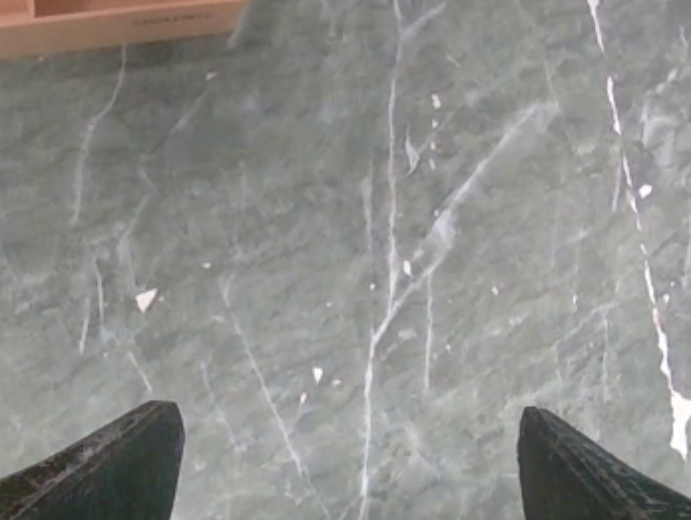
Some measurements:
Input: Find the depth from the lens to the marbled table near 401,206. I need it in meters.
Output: Depth: 0.381 m.
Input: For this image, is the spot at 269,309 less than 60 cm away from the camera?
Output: Yep.
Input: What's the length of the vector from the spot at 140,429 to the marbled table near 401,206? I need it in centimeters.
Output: Somewhere around 26.8 cm.
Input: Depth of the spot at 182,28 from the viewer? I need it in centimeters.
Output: About 34.4 cm from the camera.
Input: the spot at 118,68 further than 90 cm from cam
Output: Nope.
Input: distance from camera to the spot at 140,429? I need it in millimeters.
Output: Its depth is about 126 mm.
